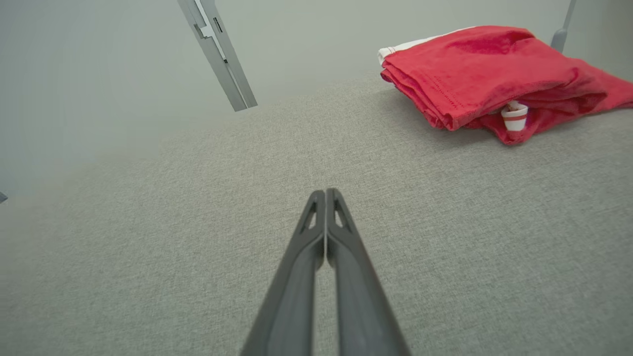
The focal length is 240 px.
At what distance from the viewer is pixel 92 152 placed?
0.801 m

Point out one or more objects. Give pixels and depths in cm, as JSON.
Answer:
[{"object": "garment", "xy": [484, 74], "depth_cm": 21.4}]

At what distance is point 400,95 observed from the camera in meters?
0.326

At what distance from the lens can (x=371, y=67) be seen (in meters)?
0.724

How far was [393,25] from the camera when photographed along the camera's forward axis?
661mm

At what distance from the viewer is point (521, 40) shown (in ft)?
0.809

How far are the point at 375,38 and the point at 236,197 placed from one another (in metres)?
0.645

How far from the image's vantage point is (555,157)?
0.198 metres

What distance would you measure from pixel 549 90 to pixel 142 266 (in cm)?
38.3

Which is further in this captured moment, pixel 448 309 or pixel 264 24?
pixel 264 24

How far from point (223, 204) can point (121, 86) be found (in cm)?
70.4

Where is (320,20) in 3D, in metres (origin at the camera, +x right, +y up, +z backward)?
(0.011, 0.417, -0.635)

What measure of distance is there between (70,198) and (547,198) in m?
0.569

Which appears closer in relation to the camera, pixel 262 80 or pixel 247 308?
pixel 247 308

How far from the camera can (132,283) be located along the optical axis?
0.206 m

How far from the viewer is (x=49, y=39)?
0.584 m

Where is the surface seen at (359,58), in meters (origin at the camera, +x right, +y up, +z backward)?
(0.127, 0.349, -0.708)
